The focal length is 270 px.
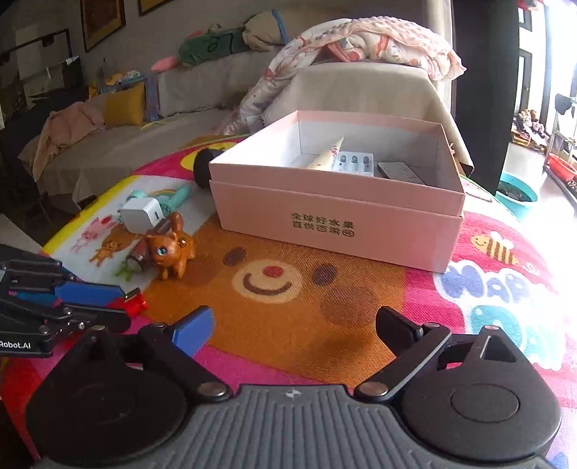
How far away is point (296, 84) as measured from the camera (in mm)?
453

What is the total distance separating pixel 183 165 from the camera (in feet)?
1.33

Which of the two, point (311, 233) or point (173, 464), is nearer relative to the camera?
point (173, 464)

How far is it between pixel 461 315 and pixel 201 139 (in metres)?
0.56

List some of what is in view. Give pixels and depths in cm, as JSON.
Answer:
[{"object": "beige sofa", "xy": [124, 143], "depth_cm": 94.9}, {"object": "cartoon-printed fleece blanket", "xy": [326, 290], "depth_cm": 18.6}, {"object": "open pink cardboard box", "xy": [337, 213], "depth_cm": 19.2}, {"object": "brown toy dog", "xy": [172, 252], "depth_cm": 19.0}]

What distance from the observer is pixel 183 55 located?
1.07m

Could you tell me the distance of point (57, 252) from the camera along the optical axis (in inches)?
10.14

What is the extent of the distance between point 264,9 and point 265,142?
123.8 centimetres

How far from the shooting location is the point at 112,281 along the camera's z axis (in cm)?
21.1

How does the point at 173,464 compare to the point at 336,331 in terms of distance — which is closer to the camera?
the point at 173,464

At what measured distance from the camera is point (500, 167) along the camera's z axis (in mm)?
805

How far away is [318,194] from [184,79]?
139.6 cm

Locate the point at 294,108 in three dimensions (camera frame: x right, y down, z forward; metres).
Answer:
(0.011, -0.237, 0.478)

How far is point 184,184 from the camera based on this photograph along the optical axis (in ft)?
1.14

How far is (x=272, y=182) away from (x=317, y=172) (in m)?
0.04

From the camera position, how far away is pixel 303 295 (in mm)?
185

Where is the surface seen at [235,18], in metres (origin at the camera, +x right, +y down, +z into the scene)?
(-0.280, -1.133, 1.080)

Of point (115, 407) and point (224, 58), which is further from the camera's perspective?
point (224, 58)
